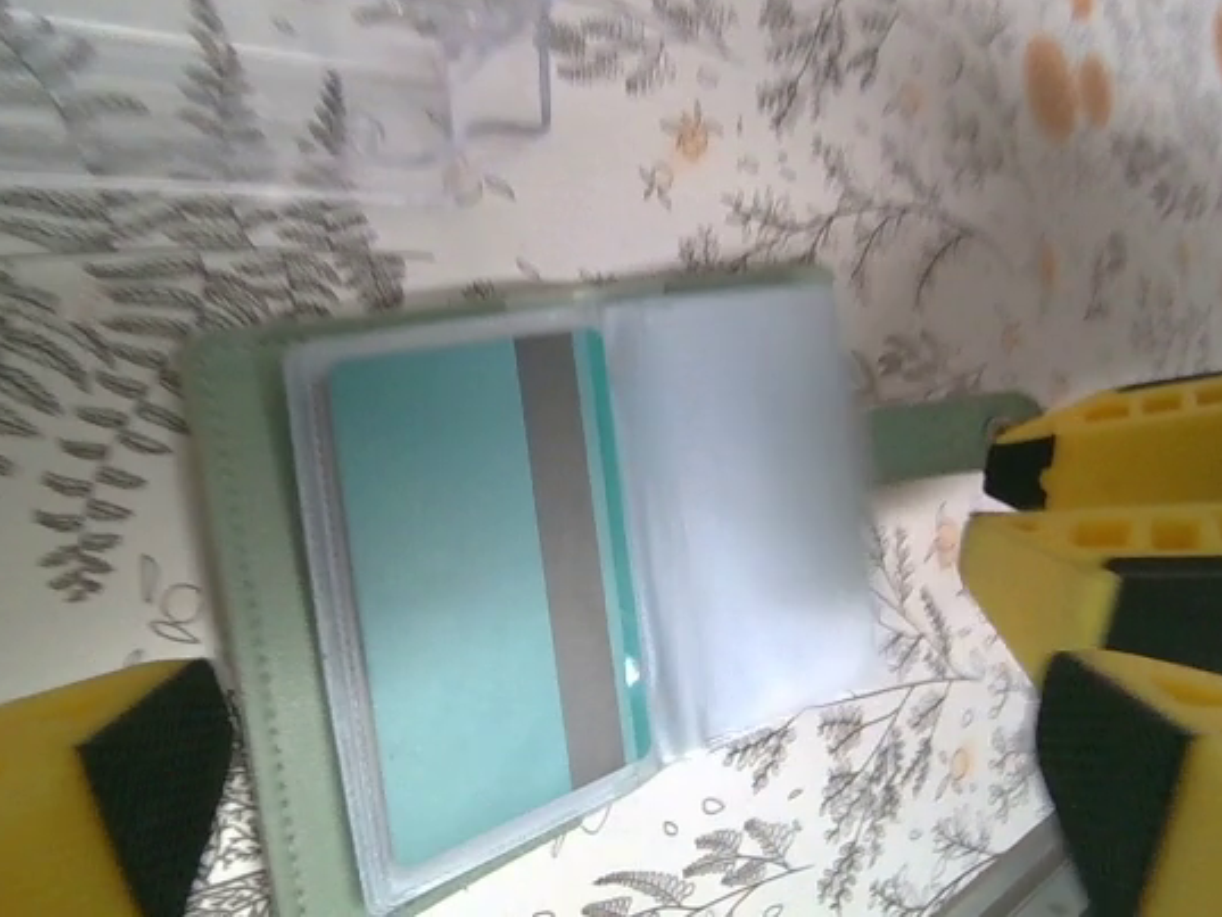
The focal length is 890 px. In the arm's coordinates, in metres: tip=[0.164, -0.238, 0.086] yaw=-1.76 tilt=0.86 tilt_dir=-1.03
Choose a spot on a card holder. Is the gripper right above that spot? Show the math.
Card holder: pixel (242, 576)
Going straight down, the gripper lands at: (354, 608)
Offset right in the image ≈ -0.016 m
Offset up in the image ≈ 0.006 m
Image right, in the arm's axes = (cos(yaw), sin(yaw)) = (cos(-1.76), sin(-1.76)) = (-0.188, -0.982)
Image up, in the arm's axes = (-sin(yaw), cos(yaw)) = (0.982, -0.188)
Move = offset right * image right + offset up * image up = -0.016 * (-0.188, -0.982) + 0.006 * (0.982, -0.188) = (0.009, 0.015) m
Target = tip + move = (0.164, -0.238) + (0.009, 0.015) = (0.173, -0.223) m
Length of the move = sqrt(0.009^2 + 0.015^2) = 0.017 m
Lined up (within 0.02 m)? 0.017 < 0.02, so yes
